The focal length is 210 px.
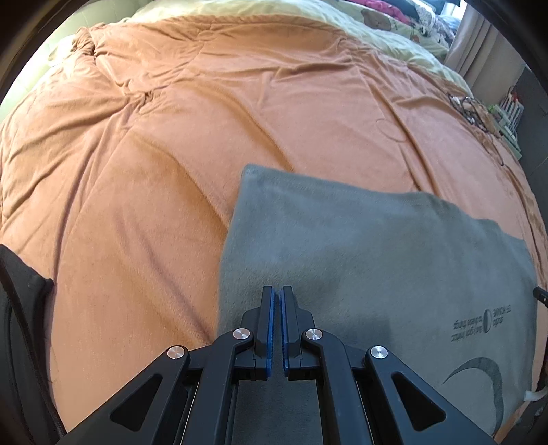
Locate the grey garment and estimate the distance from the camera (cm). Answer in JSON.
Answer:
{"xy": [360, 257], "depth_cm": 15.4}

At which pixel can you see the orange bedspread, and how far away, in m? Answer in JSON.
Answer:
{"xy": [205, 119], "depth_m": 0.228}

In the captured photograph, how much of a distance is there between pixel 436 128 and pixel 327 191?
350mm

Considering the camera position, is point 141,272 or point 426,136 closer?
point 141,272

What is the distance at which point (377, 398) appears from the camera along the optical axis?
46 millimetres

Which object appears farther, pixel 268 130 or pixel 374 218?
pixel 268 130

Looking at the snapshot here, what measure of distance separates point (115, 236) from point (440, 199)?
348 millimetres

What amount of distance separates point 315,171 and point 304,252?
0.321 ft

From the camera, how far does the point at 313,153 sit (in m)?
0.22

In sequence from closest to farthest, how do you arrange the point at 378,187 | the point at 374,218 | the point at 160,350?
the point at 160,350 → the point at 374,218 → the point at 378,187

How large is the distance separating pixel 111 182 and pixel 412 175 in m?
0.37

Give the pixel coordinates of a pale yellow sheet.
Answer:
[376,34]

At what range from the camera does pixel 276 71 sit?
0.980 ft

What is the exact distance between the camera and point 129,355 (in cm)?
11.6

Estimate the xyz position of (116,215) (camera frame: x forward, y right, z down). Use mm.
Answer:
(164, -158, -20)

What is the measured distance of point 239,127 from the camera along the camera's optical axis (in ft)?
0.74

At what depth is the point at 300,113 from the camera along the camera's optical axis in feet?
0.82

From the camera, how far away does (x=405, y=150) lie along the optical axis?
0.798 ft

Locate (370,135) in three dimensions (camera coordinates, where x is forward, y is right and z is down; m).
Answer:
(0.246, 0.132, -0.139)

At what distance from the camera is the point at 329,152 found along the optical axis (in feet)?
0.72
